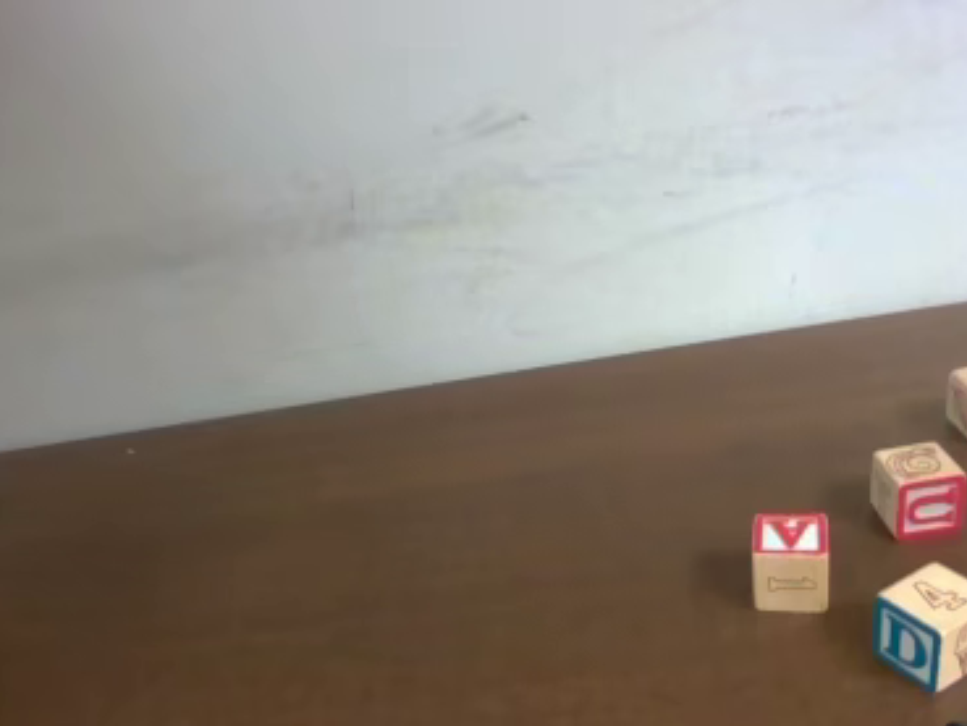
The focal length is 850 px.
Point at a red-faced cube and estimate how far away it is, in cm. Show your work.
Location: (921, 486)
Edges: (918, 444), (918, 538)
Apparent size = 538 - 444 = 94 px
True size ≈ 4.3 cm
Distance from the camera = focal length × true size / apparent size = 850 × 4.3 / 94 = 38.9 cm
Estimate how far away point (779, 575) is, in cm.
35.2
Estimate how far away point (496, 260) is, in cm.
60.3
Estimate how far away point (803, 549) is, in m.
0.347
